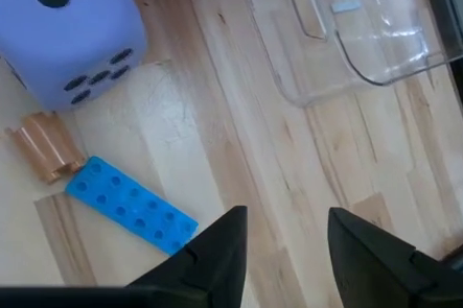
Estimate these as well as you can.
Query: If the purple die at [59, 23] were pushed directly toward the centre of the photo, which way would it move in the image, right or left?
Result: right
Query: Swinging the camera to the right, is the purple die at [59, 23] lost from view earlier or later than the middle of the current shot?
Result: earlier
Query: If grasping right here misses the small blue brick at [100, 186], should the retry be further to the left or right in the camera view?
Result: left
